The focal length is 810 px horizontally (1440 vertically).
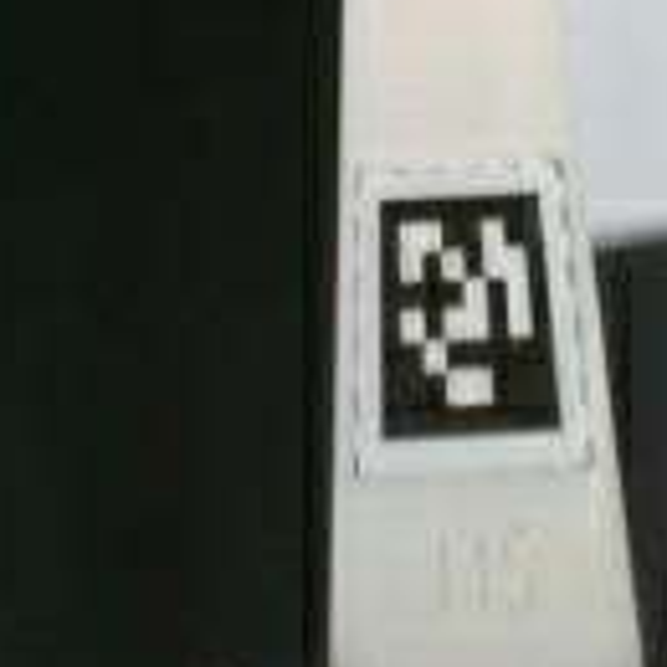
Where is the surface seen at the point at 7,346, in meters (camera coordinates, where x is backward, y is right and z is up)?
(-0.244, -0.092, -0.002)

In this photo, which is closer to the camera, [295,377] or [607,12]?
[295,377]

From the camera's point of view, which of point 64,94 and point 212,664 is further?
point 64,94

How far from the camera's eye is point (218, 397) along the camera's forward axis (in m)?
0.236

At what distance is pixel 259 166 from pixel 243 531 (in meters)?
0.070

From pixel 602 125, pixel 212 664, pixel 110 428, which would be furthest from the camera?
pixel 602 125

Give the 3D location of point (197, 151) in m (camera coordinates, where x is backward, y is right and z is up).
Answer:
(-0.263, -0.042, 0.032)

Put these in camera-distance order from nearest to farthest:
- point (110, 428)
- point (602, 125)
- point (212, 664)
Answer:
point (212, 664), point (110, 428), point (602, 125)

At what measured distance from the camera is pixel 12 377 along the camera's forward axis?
0.241 meters

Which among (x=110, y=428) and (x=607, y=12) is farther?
(x=607, y=12)

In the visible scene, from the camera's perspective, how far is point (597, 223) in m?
0.248

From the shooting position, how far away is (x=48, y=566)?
22.4 cm

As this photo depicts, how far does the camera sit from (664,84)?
0.264 metres

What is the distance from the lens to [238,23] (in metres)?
0.278

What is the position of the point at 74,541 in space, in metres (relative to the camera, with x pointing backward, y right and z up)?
(-0.226, -0.068, -0.031)

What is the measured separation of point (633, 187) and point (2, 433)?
19.2 cm

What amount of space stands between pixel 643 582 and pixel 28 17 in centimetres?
21.9

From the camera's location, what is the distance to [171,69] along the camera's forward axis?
0.896ft

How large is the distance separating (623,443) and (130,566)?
138 millimetres

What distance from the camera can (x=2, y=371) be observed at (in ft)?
0.794

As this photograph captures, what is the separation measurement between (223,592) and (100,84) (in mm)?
109

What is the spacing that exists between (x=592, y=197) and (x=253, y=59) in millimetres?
114

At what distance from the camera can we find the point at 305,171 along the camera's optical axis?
0.848 feet
